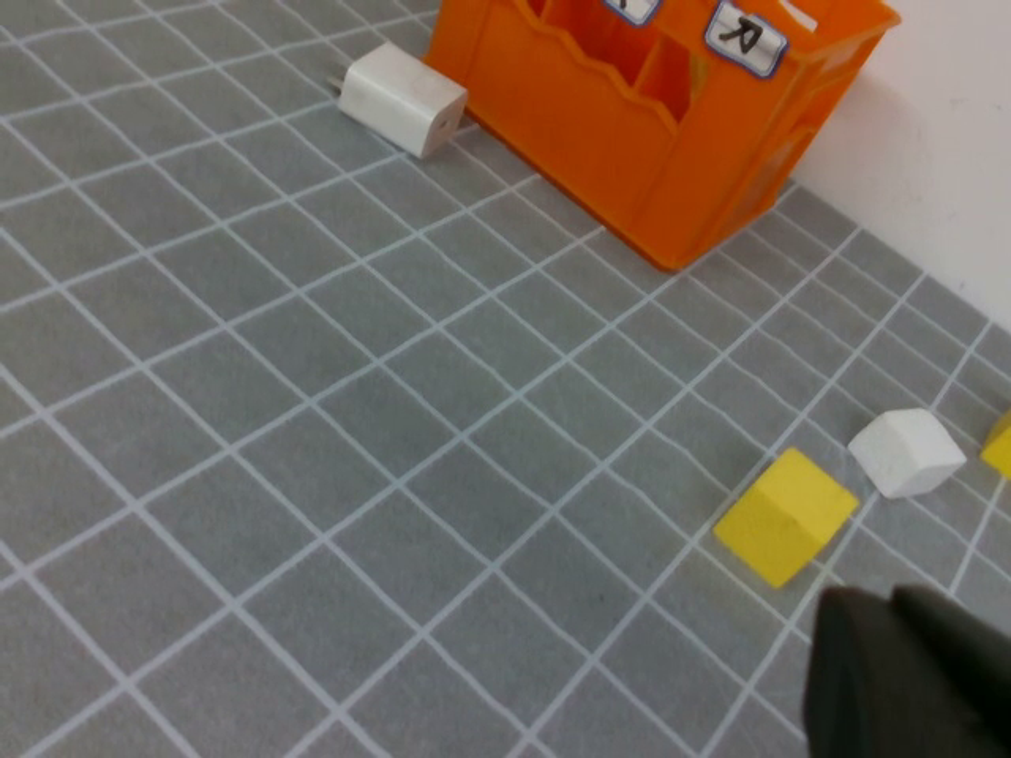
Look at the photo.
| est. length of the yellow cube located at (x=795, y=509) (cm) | 4.9 |
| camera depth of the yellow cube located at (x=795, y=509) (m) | 0.379 |
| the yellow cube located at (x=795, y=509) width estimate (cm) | 3.4 |
